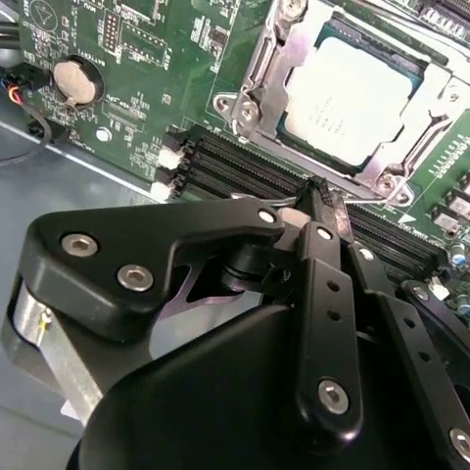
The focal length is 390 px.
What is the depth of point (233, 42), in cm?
15.9
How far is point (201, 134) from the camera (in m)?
0.184
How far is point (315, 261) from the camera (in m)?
0.099
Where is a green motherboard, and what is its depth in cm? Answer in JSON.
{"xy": [127, 40], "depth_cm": 16.8}
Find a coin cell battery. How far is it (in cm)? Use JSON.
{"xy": [78, 80], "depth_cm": 17.8}
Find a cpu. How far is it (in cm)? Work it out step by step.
Pixel: (356, 98)
Edge pixels: (294, 77), (399, 129)
Apparent span = √((399 − 294)² + (129 − 77)²) = 117 px
Real span ≈ 4.8 cm
Distance from the camera = focal length × real span / apparent span = 390 × 4.8 / 117 = 16.0 cm
